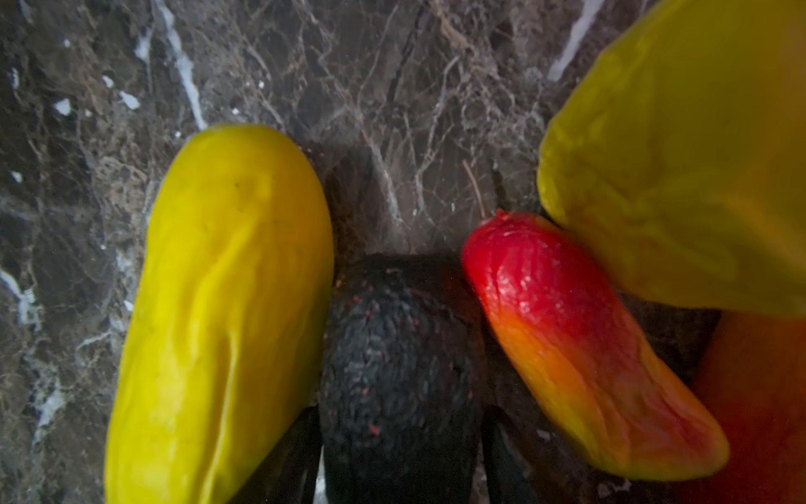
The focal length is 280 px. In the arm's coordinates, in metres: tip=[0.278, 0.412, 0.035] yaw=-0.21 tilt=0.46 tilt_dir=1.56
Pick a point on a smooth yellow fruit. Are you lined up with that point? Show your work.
Smooth yellow fruit: at (222, 361)
Spot straight below the gripper: (397, 419)
Error right in the image ≈ -0.040 m
Error up in the image ≈ 0.027 m
Image right, in the arm's axes = (cos(yaw), sin(yaw)) = (cos(-0.21), sin(-0.21)) = (0.978, -0.208)
Image up, in the arm's axes = (-sin(yaw), cos(yaw)) = (0.208, 0.978)
Move = error right * image right + error up * image up = -0.040 * (0.978, -0.208) + 0.027 * (0.208, 0.978) = (-0.034, 0.035) m
Goal = tip + move = (0.278, 0.412) + (-0.034, 0.035) = (0.244, 0.447) m
Distance to move = sqrt((-0.034)^2 + 0.035^2) = 0.049 m
Lined up (within 0.02 m)? 0.049 >= 0.02, so no
